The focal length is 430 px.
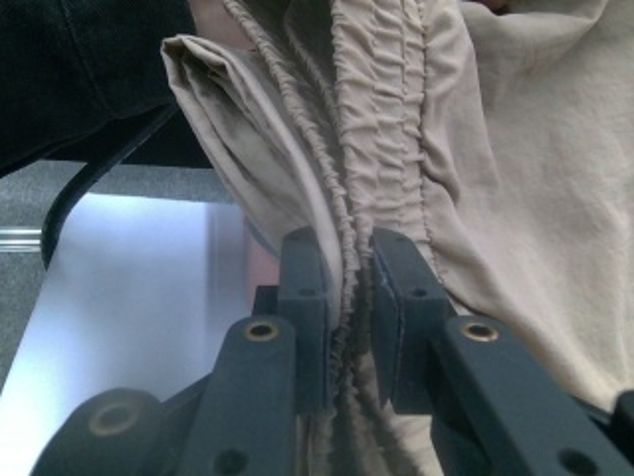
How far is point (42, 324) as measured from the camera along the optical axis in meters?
0.25

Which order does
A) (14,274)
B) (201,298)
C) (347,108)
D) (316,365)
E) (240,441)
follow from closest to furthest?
(240,441) → (316,365) → (347,108) → (201,298) → (14,274)

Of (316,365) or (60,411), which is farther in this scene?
(60,411)

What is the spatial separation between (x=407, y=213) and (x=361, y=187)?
0.02 meters

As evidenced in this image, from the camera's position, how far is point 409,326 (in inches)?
3.03

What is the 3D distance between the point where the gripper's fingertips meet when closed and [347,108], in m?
0.04

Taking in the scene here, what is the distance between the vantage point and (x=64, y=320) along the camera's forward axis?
0.821 feet

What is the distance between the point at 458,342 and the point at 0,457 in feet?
0.75

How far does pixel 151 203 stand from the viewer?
33.5 centimetres

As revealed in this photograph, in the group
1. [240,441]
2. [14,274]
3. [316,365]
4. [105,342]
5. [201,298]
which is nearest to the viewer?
[240,441]

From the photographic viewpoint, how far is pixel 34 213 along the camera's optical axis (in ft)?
3.96

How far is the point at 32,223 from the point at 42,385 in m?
1.17

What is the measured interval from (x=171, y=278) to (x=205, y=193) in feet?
3.62

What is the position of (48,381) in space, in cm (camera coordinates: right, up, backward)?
(-14.3, -7.7, -22.4)

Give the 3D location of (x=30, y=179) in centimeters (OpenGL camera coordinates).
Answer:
(-88.6, 18.1, -129.8)

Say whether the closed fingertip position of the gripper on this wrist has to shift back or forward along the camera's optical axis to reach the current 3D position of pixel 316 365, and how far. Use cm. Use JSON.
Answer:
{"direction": "back", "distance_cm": 3.4}

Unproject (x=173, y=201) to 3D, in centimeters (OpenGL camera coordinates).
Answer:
(-11.6, 3.0, -34.3)

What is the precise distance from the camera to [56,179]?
1319 millimetres

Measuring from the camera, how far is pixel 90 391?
0.23m

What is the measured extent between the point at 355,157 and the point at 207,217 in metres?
0.24

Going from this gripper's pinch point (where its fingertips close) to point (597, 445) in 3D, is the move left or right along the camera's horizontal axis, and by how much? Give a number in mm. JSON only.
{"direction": "right", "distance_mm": 25}

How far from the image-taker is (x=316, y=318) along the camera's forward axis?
0.08 m

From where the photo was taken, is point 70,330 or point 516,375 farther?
point 70,330

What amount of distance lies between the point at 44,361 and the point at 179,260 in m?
0.10

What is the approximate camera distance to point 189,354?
0.828ft

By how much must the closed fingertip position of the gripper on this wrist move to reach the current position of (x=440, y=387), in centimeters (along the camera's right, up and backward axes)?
(1.5, -1.9, 3.9)
